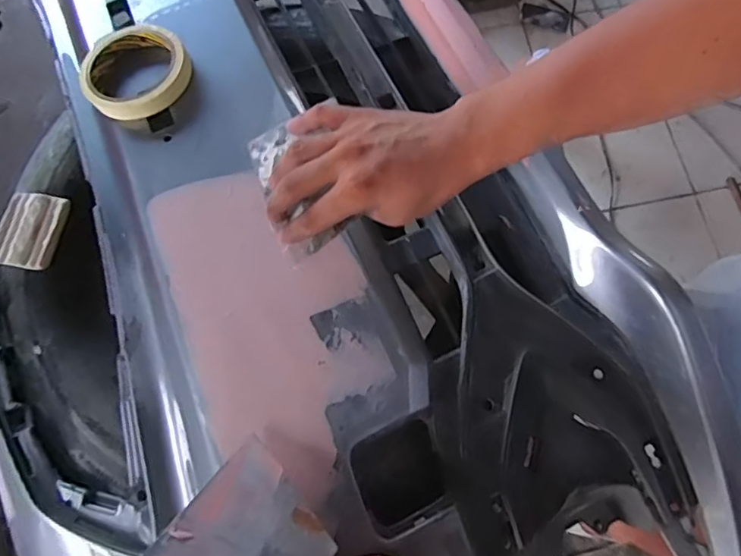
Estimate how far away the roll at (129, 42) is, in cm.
51.9
